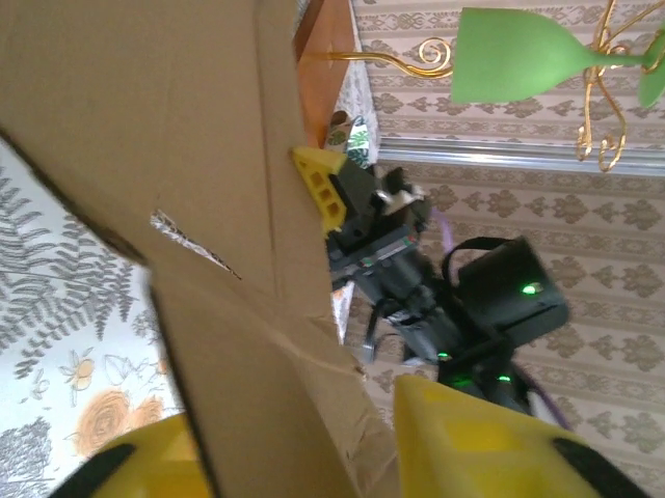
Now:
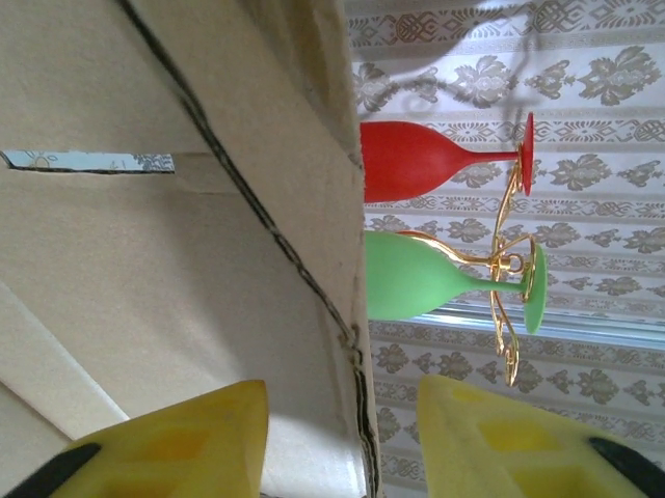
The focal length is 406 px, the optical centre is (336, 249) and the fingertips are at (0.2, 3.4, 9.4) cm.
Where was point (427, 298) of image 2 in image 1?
[547, 75]
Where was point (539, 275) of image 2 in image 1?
out of view
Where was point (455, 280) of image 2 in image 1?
[579, 56]
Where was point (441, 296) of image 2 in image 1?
[561, 75]
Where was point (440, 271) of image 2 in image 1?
[566, 45]
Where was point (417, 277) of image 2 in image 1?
[542, 50]
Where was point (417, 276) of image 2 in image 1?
[542, 49]
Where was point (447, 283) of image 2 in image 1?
[570, 59]
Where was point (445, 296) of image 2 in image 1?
[563, 75]
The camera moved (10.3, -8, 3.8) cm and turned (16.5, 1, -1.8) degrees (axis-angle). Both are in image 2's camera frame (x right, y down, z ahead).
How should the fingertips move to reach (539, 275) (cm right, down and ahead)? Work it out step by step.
Same point in image 1: out of view, so can't triangulate
Depth by eye ≈ 30.6 cm
Right of the camera ≈ 15.5 cm
Down from the camera ≈ 2.0 cm
From the fingertips = (right, down, depth) − fingertips = (15.5, 2.0, 30.6) − (0.2, 3.4, 9.4) = (15.3, -1.4, 21.2) cm
Between the fingers? no
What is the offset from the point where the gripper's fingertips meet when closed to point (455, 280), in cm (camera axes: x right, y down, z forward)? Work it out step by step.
Same point in image 1: (579, 56)
Lens distortion: small
Corrected for the turn = (579, 56) rotated by (-16.5, -1, 1.8) degrees = (553, 193)
Disparity in x = 553 − 455 = 98 px
Pixels from centre = 553 − 336 = 217 px
Depth = (focal length × move right − pixels from centre × move ahead) / disparity = (406 × 10.3 − 217 × 3.8) / 98 = (4181.8 − 824.6) / 98 = 3357.2 / 98 = 34.3 cm
Right of the camera = (x − centre x) × depth / focal length = (455 − 336) × 34.3 / 406 = 10.1 cm
Down from the camera = (y − centre y) × depth / focal length = (280 − 249) × 34.3 / 406 = 2.6 cm
From the fingertips = (right, down, depth) − fingertips = (10.1, 2.6, 34.3) − (0.2, 3.4, 9.4) = (9.9, -0.8, 24.9) cm
Between the fingers? no
